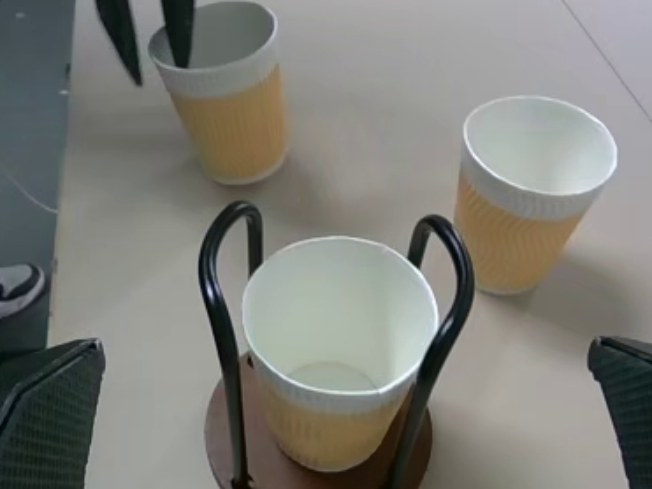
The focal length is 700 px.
Query: Tell me the distance between the spot at pixel (181, 426) and the spot at pixel (327, 122). Give it in millimeters.
Result: 233 millimetres
Query: Farther one, the spot at pixel (327, 122) or the spot at pixel (238, 475)?
Result: The spot at pixel (327, 122)
Query: Tell me the distance between the spot at pixel (76, 481) and the spot at pixel (218, 21). Give it in millimeters.
Result: 377 millimetres
Query: Could you check if the spot at pixel (373, 83) is closer to the camera than 300 millimetres? (yes/no)
Result: No
Query: Would you say the spot at pixel (218, 21) is behind the spot at pixel (383, 87), depth-wise, from the camera's view? (yes/no)
Result: No
Query: what depth is the spot at pixel (76, 481) at
Give it in millimeters.
Result: 85 millimetres
Query: How far is the spot at pixel (238, 475) located from the spot at pixel (383, 87) (millimeters)?
Result: 303 millimetres
